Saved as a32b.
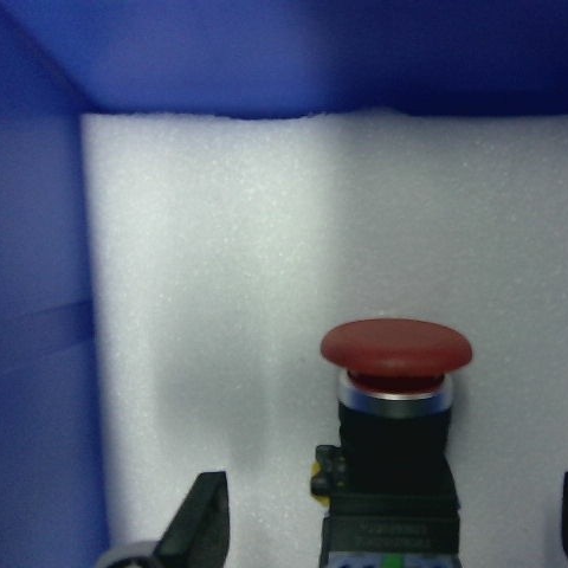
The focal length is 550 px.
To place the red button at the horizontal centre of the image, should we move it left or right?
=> left
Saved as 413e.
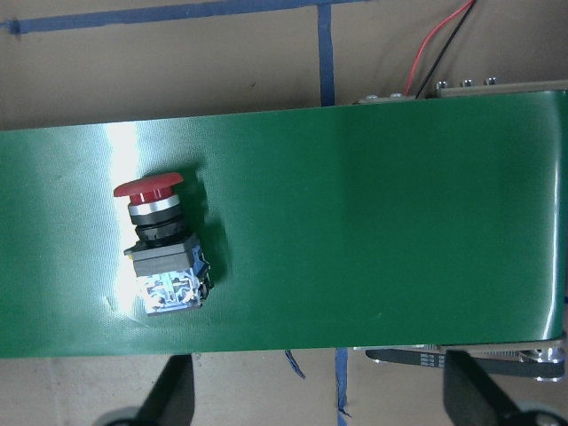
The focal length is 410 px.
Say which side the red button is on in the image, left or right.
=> left
